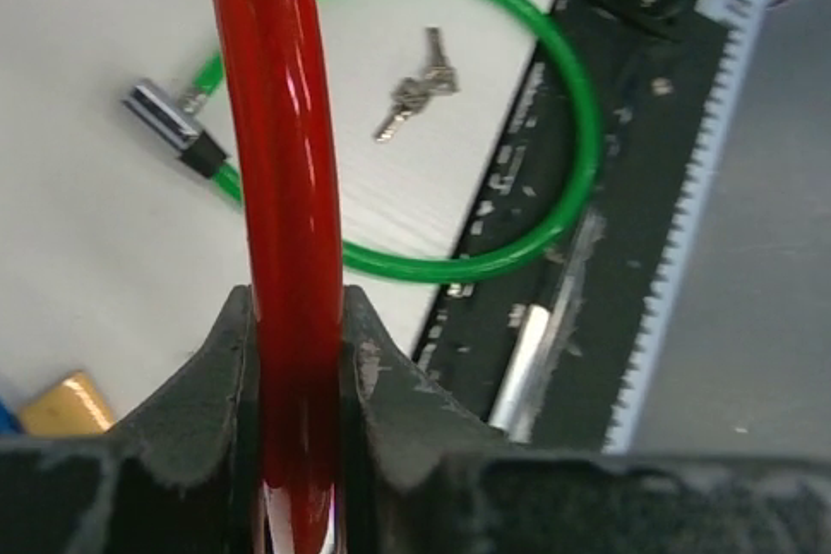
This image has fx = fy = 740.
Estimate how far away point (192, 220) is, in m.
0.377
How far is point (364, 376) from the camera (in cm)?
9.4
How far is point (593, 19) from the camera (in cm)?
44.6
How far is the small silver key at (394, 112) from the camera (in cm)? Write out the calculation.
Physical span ≈ 3.9 cm
Edges: (377, 130), (424, 82)
Apparent span = √((424 − 377)² + (130 − 82)²) = 67 px
Distance = focal length × physical span / apparent span = 740 × 3.9 / 67 = 43.1 cm
